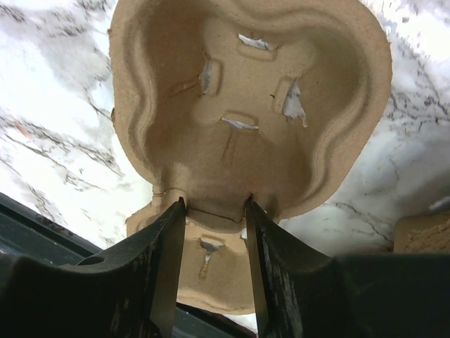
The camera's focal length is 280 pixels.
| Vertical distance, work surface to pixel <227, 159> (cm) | 2.6 |
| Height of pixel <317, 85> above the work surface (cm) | 1.5 |
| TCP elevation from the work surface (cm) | 4.0 |
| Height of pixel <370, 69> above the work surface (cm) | 4.5 |
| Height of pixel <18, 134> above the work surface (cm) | 0.0 |
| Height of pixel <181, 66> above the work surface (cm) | 1.8 |
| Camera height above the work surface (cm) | 14.4 |
